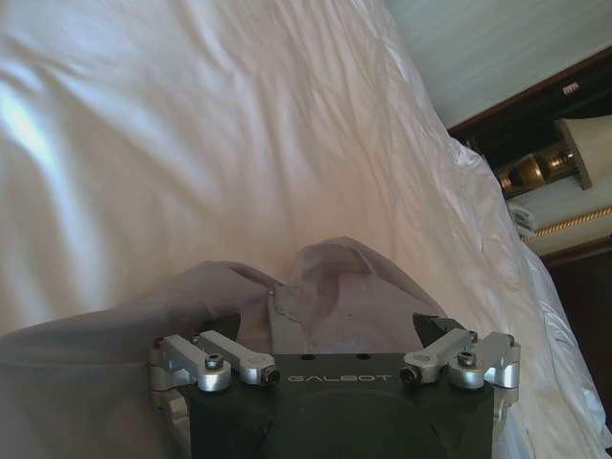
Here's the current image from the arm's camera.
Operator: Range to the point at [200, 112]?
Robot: 28.0 cm.
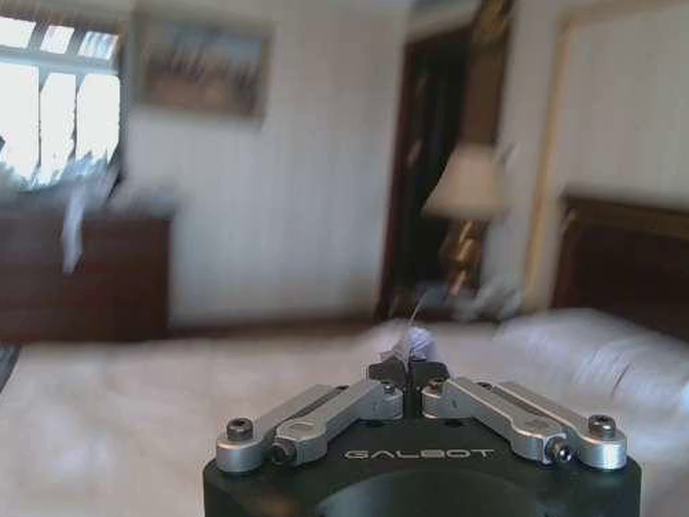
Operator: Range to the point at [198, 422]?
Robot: 129.0 cm.
